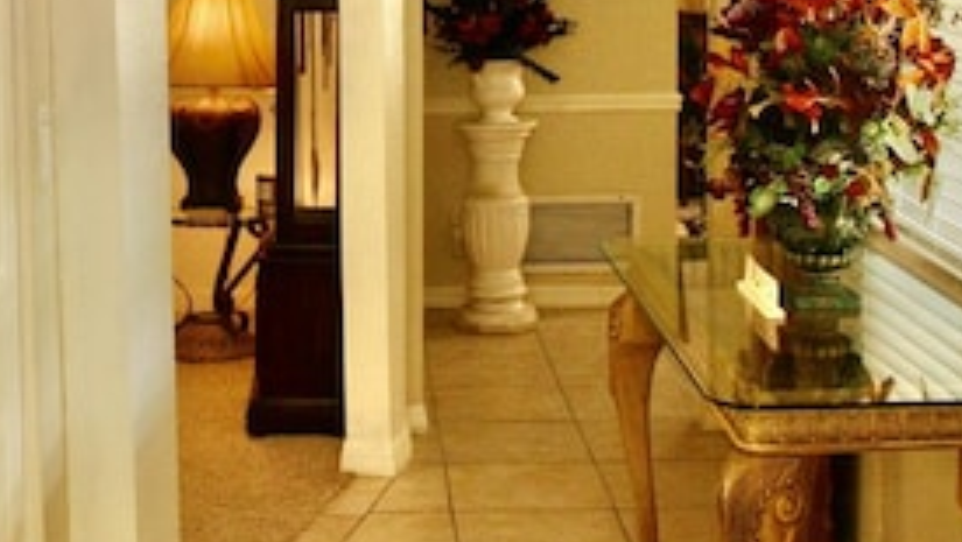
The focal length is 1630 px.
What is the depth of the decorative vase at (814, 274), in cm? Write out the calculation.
Edge pixels: (763, 239), (865, 239)
True span ~ 18.4 cm
Span in the image = 865 - 763 = 102 px
Depth = focal length * true span / span in the image = 1630 * 18.4 / 102 = 294.0 cm
